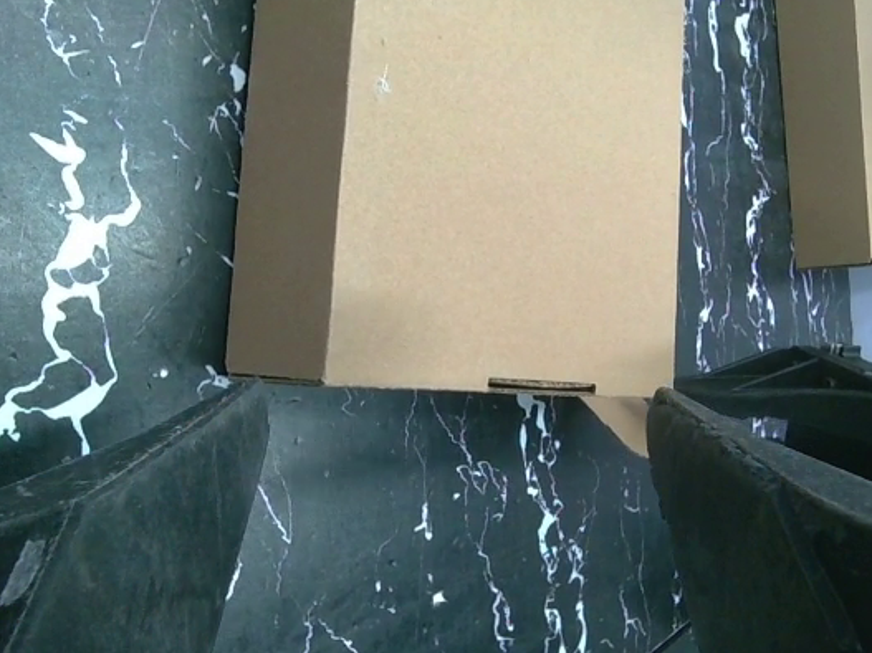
approach-axis distance from the gripper tips to the cardboard located at column 460, row 200 (cm)	8
